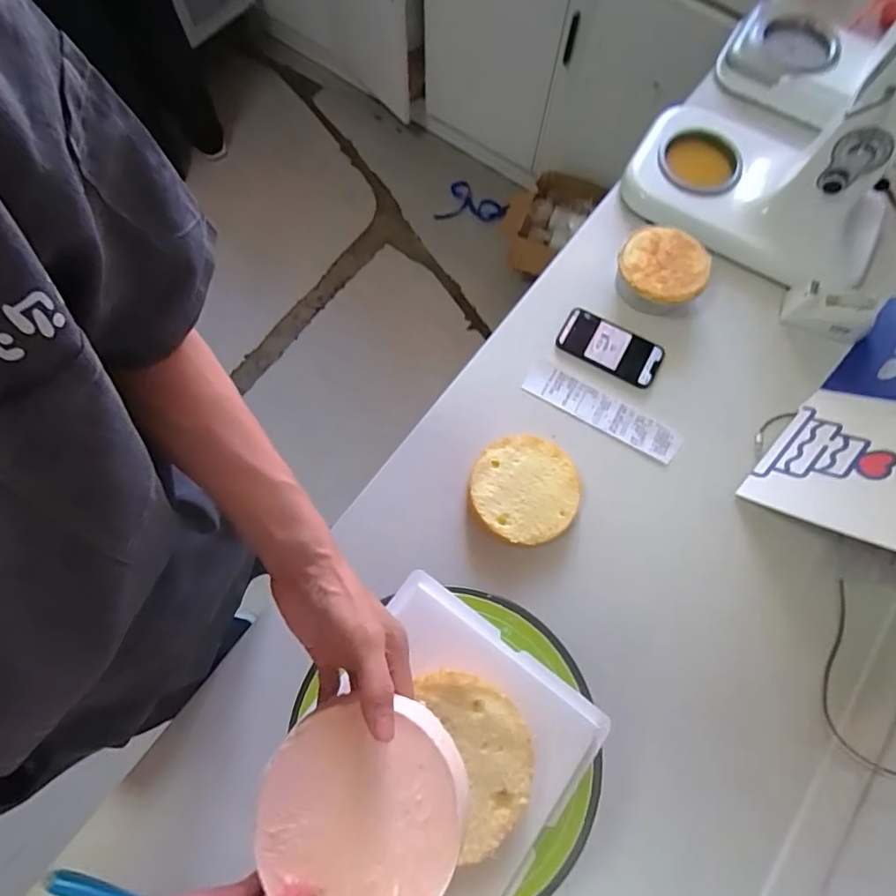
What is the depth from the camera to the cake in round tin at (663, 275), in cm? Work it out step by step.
Opposite edges: (616, 270), (711, 270)
Real span parallel to the image plane ~ 13.9 cm
Apparent span = 711 - 616 = 95 px
Focal length ~ 520 px
Distance from the camera = focal length * real span / apparent span = 520 * 13.9 / 95 = 76.1 cm
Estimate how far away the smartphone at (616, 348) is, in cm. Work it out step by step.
Opposite edges: (562, 326), (657, 372)
Real span parallel to the image plane ~ 15.4 cm
Apparent span = sqrt((657 - 562)**2 + (372 - 326)**2) = 106 px
Distance from the camera = focal length * real span / apparent span = 520 * 15.4 / 106 = 75.5 cm
